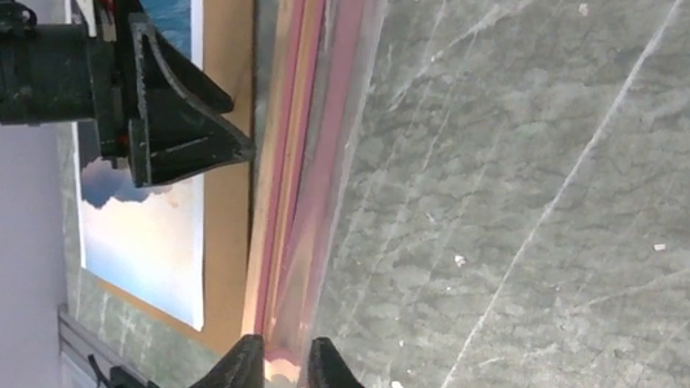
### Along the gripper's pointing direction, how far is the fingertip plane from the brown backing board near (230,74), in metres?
0.317 m

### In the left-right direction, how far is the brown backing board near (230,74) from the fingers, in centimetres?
Left 5.5 cm

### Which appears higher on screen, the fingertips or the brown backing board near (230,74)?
The brown backing board near (230,74)

